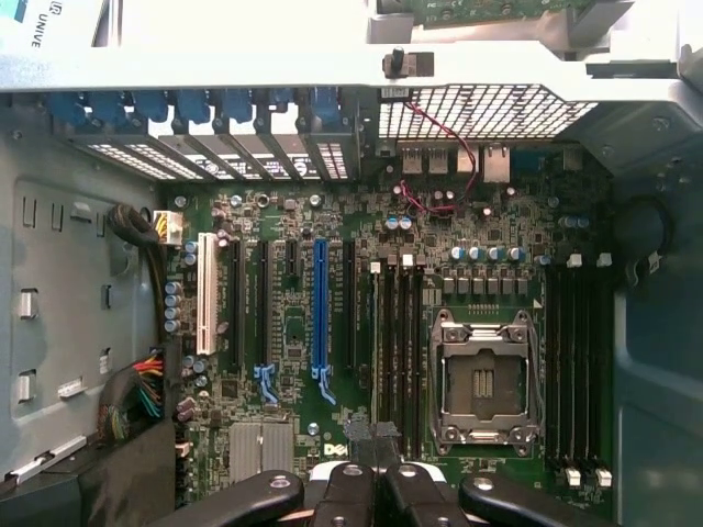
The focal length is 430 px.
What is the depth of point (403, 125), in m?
0.26
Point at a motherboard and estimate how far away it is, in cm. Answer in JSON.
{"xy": [333, 306], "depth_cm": 31.6}
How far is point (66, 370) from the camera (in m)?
0.23
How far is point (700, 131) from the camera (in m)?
0.18
